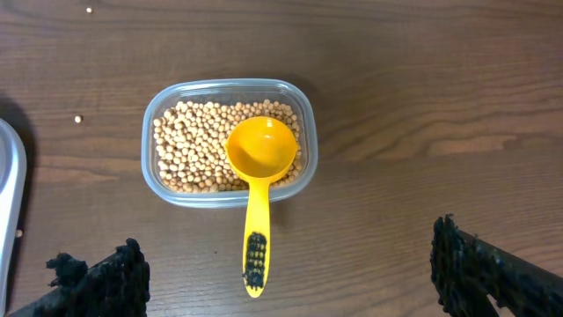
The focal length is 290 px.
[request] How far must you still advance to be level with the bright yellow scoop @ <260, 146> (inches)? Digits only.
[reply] 7.3
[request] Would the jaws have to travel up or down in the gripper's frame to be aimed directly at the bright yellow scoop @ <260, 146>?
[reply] down
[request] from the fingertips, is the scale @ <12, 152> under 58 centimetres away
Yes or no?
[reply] yes
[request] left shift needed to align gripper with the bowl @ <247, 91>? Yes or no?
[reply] yes
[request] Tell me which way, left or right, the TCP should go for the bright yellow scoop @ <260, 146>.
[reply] left
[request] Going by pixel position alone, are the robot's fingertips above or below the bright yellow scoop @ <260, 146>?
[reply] below
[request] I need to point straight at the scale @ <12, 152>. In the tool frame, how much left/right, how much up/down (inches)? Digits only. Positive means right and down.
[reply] (-11.0, 1.9)
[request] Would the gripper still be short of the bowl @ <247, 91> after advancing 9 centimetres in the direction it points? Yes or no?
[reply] yes
